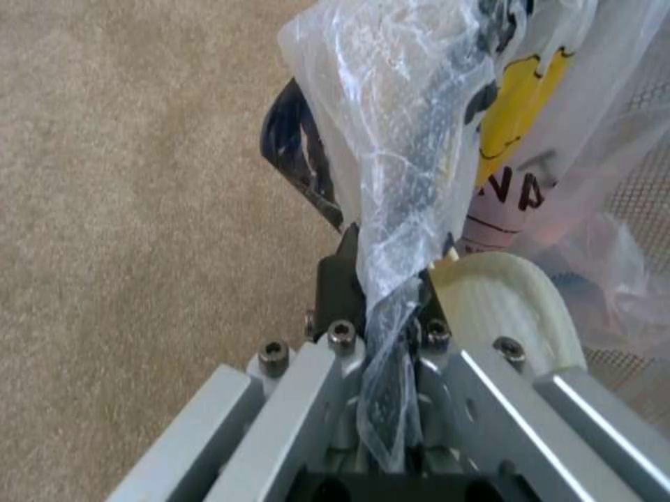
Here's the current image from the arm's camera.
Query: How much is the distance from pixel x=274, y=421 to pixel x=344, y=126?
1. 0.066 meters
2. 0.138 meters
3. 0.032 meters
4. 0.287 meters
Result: 1
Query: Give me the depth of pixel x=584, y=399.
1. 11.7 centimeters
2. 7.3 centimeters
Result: 2
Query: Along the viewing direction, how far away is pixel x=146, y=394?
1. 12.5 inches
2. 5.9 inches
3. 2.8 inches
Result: 1
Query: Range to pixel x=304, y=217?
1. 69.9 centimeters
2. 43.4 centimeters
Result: 2
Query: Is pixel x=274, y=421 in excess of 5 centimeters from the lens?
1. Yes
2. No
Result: 1
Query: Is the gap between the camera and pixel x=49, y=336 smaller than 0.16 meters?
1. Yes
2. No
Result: 2
